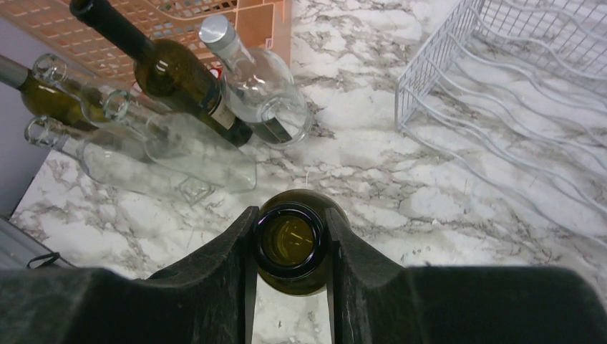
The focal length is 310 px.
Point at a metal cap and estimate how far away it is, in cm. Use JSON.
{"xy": [217, 32], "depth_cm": 29.4}
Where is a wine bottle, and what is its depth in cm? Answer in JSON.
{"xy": [291, 233], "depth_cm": 12.6}
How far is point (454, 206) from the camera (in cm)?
42.0
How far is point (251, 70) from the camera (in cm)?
35.2
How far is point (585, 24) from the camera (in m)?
0.441
